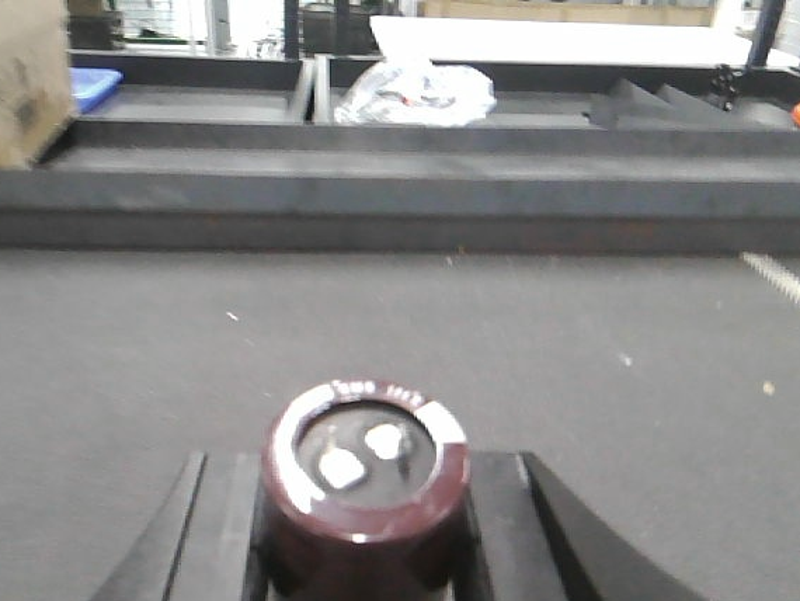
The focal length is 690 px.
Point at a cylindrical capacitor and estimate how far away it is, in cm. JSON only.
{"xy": [365, 466], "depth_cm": 11.0}
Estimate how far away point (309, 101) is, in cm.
136.1
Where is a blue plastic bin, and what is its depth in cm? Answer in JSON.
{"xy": [94, 84], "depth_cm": 143.7}
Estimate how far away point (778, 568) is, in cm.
37.3
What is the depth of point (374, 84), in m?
1.365
